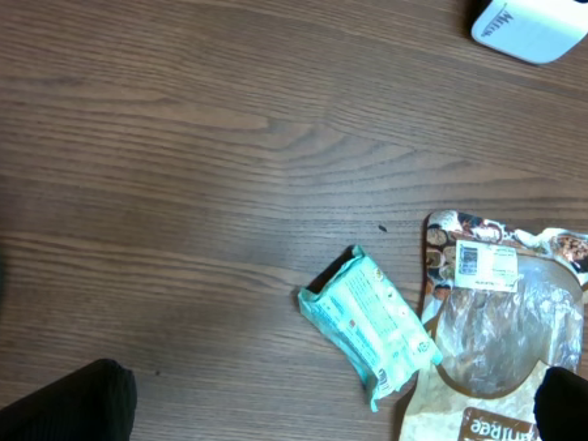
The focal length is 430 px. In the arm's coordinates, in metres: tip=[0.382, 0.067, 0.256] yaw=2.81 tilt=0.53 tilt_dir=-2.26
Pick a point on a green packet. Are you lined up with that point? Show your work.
Green packet: at (358, 311)
Where the gripper would land: (267, 287)
Gap right in the image ≈ 0.071 m
Gap up in the image ≈ -0.017 m
Image right, in the arm's axes = (cos(yaw), sin(yaw)) = (cos(2.81), sin(2.81)) = (-0.946, 0.326)
Image up, in the arm's axes = (-sin(yaw), cos(yaw)) = (-0.326, -0.946)
Move = gap right · image right + gap up · image up = 0.071 · (-0.946, 0.326) + (-0.017) · (-0.326, -0.946) = (-0.062, 0.039) m
New position = tip + move = (0.382, 0.067) + (-0.062, 0.039) = (0.320, 0.106) m
Length of the move = √((-0.062)² + 0.039²) = 0.073 m
Lined up (within 0.02 m)? 0.073 ≥ 0.02, so no
